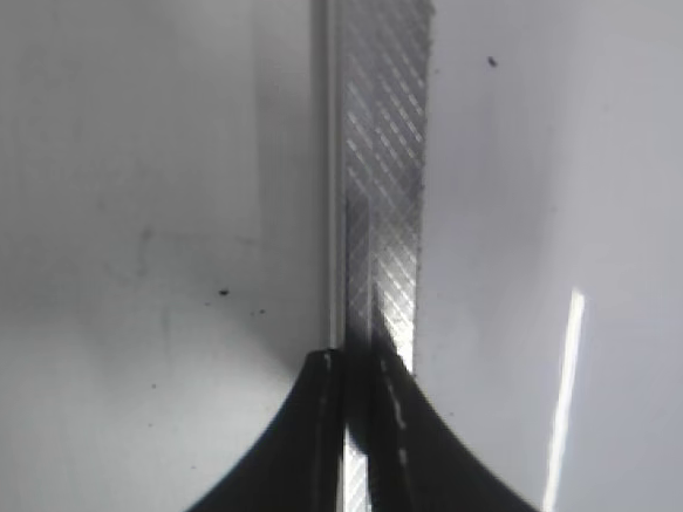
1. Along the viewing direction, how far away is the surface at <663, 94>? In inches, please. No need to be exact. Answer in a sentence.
The photo places the surface at <663, 94> at a depth of 5 inches.
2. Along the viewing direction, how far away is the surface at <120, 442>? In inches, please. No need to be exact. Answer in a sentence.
The photo places the surface at <120, 442> at a depth of 5 inches.
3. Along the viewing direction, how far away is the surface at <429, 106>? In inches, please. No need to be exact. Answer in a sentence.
The photo places the surface at <429, 106> at a depth of 5 inches.
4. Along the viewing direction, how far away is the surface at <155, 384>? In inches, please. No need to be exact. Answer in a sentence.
The photo places the surface at <155, 384> at a depth of 5 inches.
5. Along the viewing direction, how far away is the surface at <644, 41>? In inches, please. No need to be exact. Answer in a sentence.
The photo places the surface at <644, 41> at a depth of 5 inches.
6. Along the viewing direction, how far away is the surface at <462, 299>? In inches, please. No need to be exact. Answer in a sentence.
The photo places the surface at <462, 299> at a depth of 5 inches.
